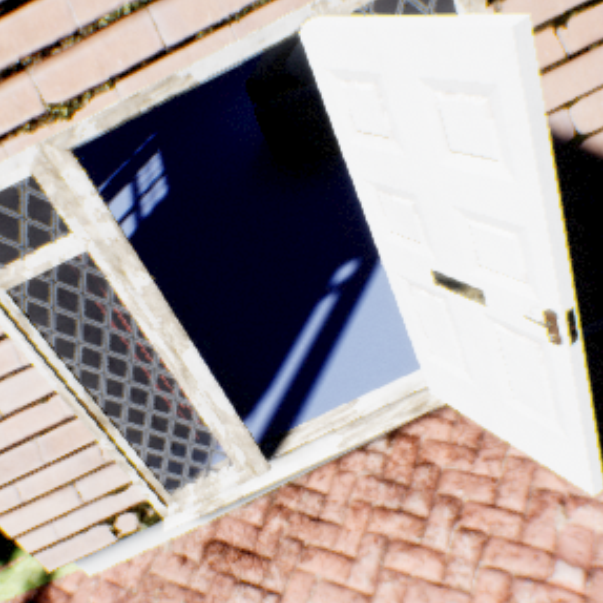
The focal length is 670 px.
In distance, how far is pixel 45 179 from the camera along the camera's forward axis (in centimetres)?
280

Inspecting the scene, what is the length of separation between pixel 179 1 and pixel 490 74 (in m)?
1.24

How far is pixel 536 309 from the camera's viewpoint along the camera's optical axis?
8.59 ft

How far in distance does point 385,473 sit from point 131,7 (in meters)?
2.79

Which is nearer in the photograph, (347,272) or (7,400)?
(7,400)

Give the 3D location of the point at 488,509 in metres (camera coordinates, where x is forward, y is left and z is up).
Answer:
(3.53, -0.98, -1.10)

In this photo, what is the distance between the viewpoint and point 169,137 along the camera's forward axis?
9.45 meters

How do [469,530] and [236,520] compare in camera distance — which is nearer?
[469,530]

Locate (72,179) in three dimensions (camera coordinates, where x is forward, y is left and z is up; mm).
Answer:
(2815, 969, 506)

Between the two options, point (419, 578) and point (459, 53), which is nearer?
point (459, 53)

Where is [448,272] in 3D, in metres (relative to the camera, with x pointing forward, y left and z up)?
(2.98, -0.63, 0.12)

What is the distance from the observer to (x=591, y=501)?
337 centimetres

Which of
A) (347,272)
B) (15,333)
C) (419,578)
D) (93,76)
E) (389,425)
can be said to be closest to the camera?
(93,76)

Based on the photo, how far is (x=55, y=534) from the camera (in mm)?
3833

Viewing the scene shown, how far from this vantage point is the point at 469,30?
2046mm

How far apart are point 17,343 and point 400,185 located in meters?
1.91

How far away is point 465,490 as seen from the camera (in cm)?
367

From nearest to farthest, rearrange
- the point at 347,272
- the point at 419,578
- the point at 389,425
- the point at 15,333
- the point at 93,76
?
1. the point at 93,76
2. the point at 15,333
3. the point at 419,578
4. the point at 389,425
5. the point at 347,272

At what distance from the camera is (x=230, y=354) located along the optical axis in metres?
5.04

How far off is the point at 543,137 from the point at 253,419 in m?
2.80

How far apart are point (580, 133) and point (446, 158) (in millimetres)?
1182

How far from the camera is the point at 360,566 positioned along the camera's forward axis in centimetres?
356

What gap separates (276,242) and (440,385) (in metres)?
2.67
